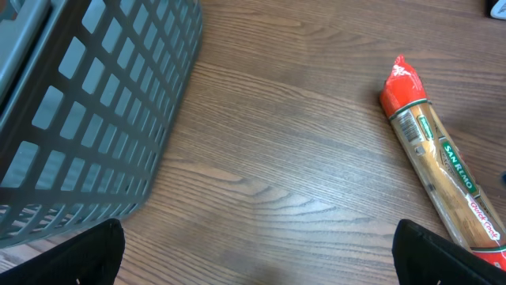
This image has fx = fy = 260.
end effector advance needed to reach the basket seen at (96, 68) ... 11.9 cm
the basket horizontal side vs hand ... left
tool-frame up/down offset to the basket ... up 3.9 cm
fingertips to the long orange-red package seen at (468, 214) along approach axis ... 16.3 cm
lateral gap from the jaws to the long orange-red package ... right 25.4 cm
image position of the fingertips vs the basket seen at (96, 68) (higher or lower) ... lower
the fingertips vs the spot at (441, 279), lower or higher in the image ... higher
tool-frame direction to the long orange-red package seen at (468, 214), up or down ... down
